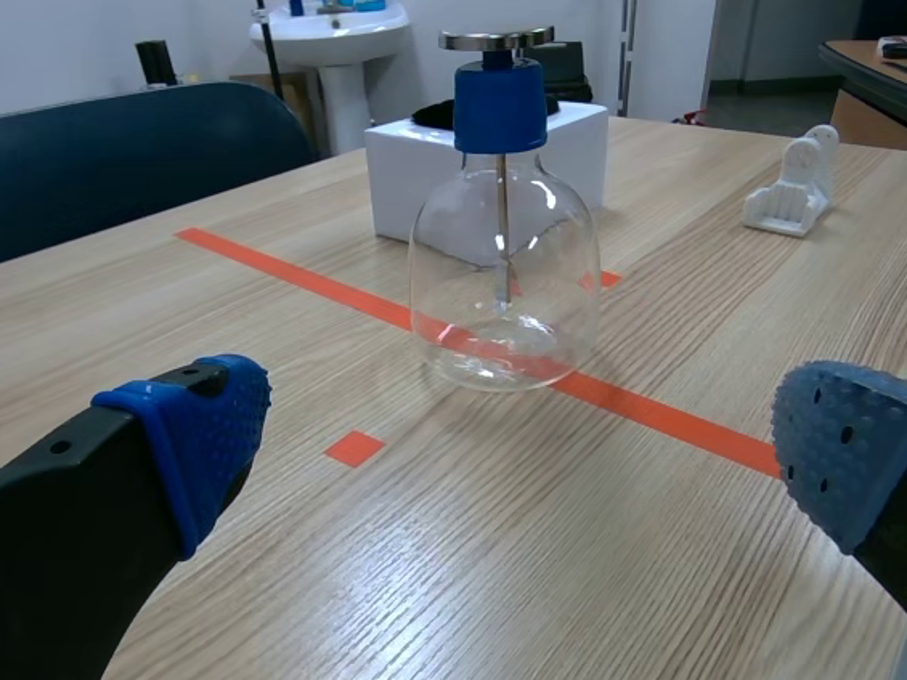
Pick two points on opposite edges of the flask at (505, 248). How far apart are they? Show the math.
Real size ≈ 15.2 cm
Opposite edges: (505, 32), (505, 390)
Size in the image = 390 − 32 = 358 px
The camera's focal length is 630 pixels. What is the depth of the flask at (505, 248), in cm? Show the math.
Depth = focal length × real size ÷ size in the image = 630 × 15.2 ÷ 358 = 26.7 cm
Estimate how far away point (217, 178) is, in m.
0.662
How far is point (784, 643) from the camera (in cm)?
19.4
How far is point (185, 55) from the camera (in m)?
2.118
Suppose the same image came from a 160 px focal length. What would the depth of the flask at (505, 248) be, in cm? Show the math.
Depth = focal length × real size ÷ size in the image = 160 × 15.2 ÷ 358 = 6.8 cm
